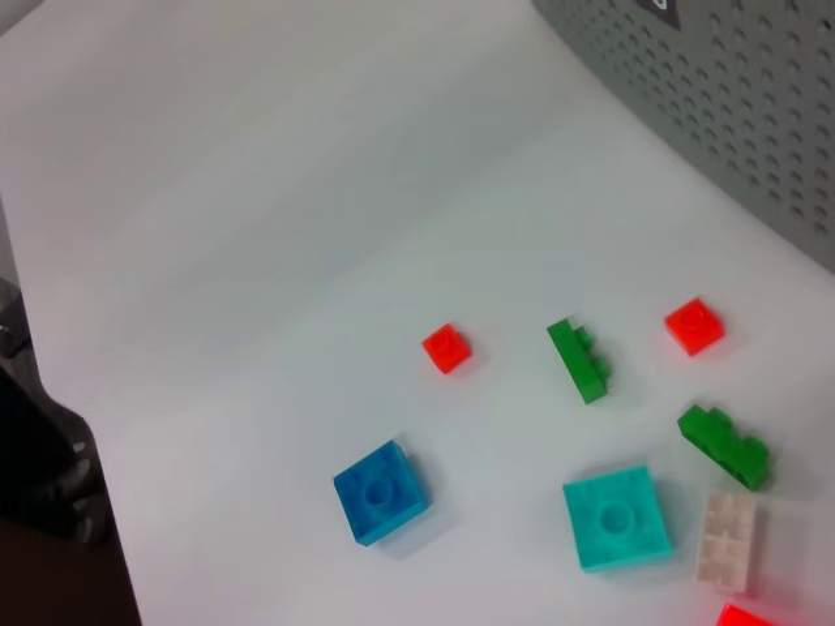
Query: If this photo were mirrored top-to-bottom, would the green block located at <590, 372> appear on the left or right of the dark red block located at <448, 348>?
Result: right
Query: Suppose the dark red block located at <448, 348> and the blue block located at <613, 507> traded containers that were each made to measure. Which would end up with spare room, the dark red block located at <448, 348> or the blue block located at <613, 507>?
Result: the dark red block
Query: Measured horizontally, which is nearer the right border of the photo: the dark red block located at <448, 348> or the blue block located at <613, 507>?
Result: the blue block
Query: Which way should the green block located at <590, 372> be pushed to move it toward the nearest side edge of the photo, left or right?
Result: right
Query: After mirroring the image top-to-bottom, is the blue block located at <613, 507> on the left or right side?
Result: right
